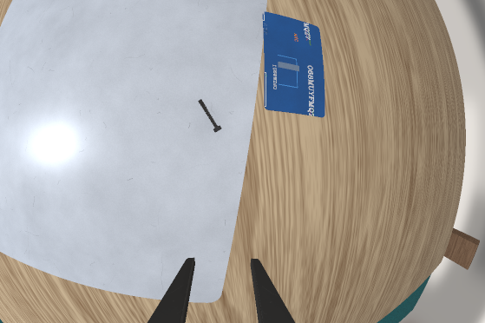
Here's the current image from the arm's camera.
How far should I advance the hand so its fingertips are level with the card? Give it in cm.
Close to 8.0 cm.
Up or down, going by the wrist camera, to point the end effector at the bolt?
Looks like up.
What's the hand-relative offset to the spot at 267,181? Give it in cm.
The move is 3.3 cm to the right, 1.8 cm up and 6.5 cm forward.
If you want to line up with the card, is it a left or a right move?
Right, as far as I can tell.
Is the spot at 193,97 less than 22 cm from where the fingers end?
yep
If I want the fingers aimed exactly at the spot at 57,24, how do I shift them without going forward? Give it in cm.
The offset is 14.2 cm to the left and 16.2 cm up.
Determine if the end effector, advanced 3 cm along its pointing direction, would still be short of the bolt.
yep
